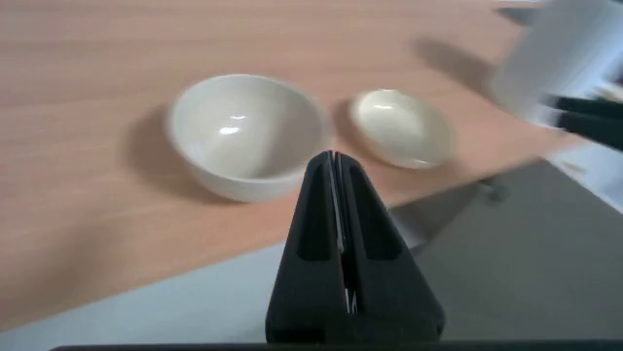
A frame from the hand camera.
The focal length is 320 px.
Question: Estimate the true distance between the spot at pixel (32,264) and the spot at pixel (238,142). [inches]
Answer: 8.0

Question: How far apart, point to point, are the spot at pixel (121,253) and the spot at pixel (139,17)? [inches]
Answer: 14.5

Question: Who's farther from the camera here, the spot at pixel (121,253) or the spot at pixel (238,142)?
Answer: spot at pixel (238,142)

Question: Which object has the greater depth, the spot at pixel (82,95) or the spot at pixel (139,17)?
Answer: spot at pixel (139,17)

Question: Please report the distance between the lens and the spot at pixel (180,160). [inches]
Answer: 13.2

